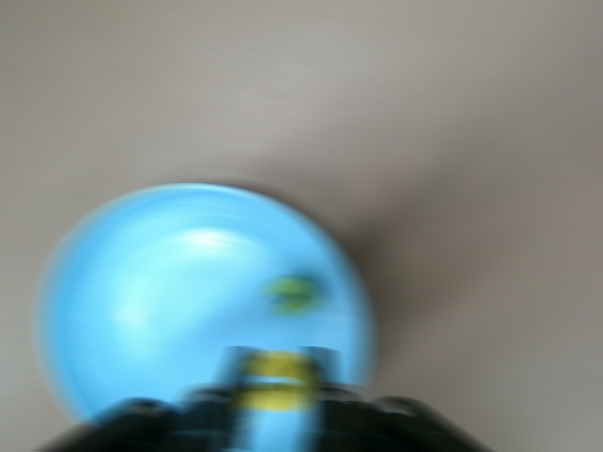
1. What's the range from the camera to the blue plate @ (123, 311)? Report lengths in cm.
About 24.1 cm
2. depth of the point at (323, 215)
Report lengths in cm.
About 23.4 cm
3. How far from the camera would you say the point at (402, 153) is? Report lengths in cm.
About 22.7 cm
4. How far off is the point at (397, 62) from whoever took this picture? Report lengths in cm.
About 21.7 cm
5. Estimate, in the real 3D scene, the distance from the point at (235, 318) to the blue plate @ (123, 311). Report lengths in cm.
About 7.4 cm
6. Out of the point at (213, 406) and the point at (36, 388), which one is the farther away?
The point at (36, 388)
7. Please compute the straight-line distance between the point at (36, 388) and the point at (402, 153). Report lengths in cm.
About 29.8 cm
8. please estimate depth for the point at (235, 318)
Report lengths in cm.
About 24.3 cm
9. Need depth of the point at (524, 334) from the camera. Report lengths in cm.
About 25.0 cm
